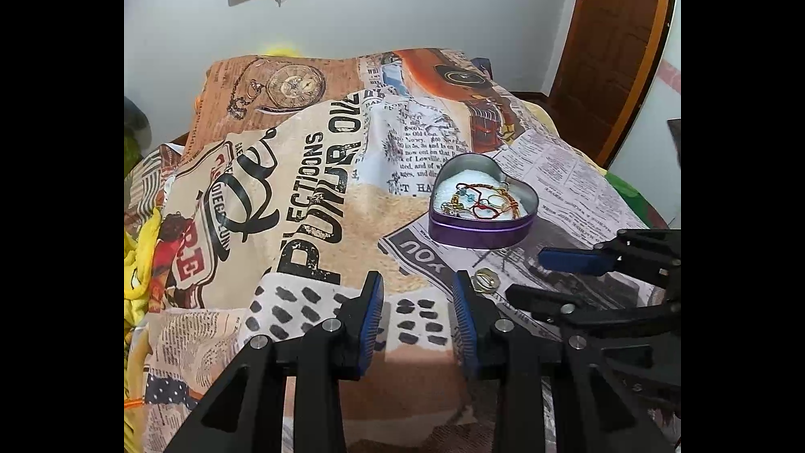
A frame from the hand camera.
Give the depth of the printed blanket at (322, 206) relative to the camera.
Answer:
Somewhere near 0.188 m.
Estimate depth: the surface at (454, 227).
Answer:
About 0.196 m from the camera.
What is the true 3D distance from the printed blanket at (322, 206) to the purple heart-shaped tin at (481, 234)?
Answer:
Somewhere around 0.129 m.
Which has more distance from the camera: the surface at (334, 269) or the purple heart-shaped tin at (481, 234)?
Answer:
That's the purple heart-shaped tin at (481, 234).
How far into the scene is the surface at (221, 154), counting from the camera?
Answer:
Somewhere near 0.319 m.
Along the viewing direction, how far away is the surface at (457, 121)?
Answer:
Around 0.312 m.
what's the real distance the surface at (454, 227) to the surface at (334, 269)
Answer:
The distance is about 0.099 m.
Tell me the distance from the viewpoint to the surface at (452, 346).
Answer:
Close to 0.127 m.
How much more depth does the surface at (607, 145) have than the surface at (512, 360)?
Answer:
That's about 0.799 m.
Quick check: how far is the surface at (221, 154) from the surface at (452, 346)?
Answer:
0.423 m or so.
